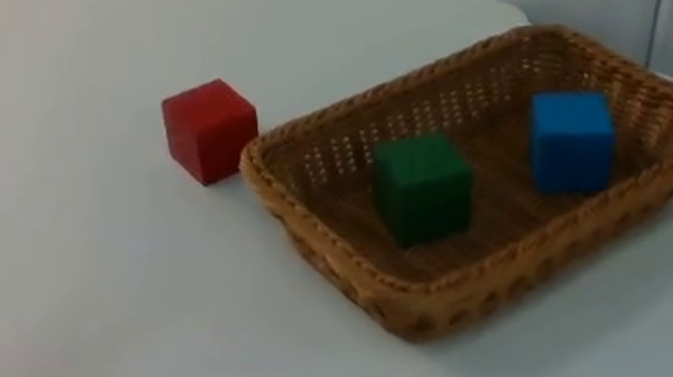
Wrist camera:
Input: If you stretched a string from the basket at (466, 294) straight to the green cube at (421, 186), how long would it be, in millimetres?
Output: It's about 98 mm.
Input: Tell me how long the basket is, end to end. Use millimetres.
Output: 281 mm or so.
